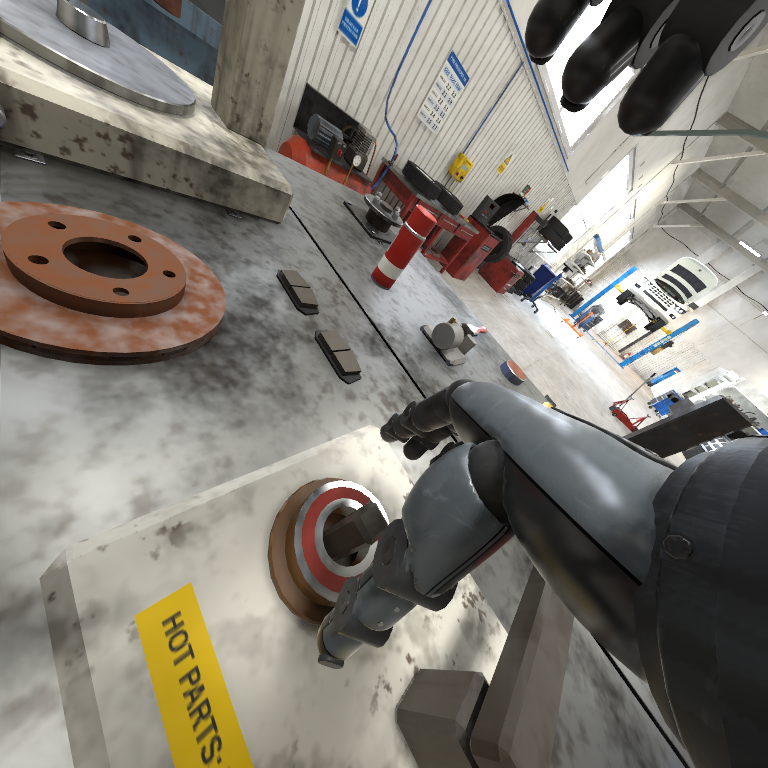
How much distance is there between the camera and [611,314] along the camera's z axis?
618.30 inches

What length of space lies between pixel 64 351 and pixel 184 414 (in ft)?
0.36

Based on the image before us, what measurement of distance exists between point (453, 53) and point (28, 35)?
150.89 inches

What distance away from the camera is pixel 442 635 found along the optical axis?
22.3 cm

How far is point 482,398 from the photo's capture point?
0.342 feet

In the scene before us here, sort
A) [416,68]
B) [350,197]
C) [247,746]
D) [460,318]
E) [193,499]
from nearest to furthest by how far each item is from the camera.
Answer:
1. [247,746]
2. [193,499]
3. [460,318]
4. [350,197]
5. [416,68]

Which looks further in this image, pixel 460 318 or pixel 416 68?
pixel 416 68

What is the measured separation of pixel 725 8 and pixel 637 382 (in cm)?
1708.7

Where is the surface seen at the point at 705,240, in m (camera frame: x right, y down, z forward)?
(15.179, -6.775, 13.111)

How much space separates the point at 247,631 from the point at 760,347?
21.17 meters

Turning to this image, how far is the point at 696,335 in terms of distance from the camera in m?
13.78

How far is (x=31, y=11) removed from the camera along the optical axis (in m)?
0.40

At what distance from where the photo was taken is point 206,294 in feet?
1.26

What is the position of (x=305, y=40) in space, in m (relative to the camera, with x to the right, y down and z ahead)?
(-0.597, -2.610, 2.110)

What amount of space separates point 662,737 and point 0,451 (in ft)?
2.79

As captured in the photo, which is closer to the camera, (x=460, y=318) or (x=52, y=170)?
(x=52, y=170)

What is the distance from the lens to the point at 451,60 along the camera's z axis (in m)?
2.76

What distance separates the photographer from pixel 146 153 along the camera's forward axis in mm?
438

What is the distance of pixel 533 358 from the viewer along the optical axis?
4780 millimetres

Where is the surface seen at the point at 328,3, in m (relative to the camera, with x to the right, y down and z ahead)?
(-0.406, -2.783, 2.032)

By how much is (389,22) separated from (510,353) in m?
3.67

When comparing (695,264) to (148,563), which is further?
(695,264)

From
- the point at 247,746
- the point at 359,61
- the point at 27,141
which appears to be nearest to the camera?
the point at 247,746
